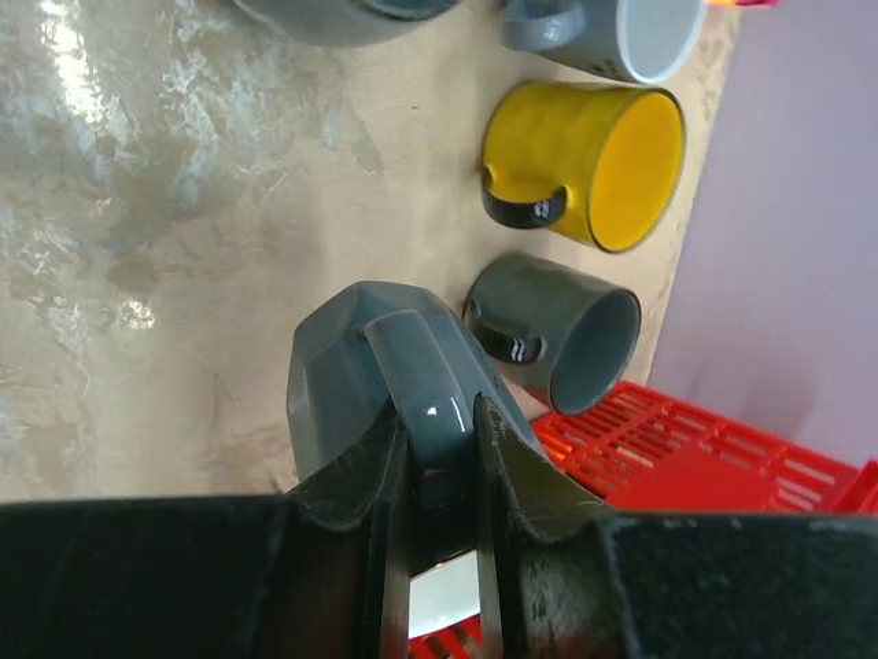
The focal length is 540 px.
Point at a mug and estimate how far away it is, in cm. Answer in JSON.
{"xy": [580, 158], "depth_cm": 26.9}
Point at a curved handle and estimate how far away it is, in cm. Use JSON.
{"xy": [535, 30], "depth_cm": 23.4}
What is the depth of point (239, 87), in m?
0.226
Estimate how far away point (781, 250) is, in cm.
48.3
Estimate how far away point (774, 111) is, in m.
0.454
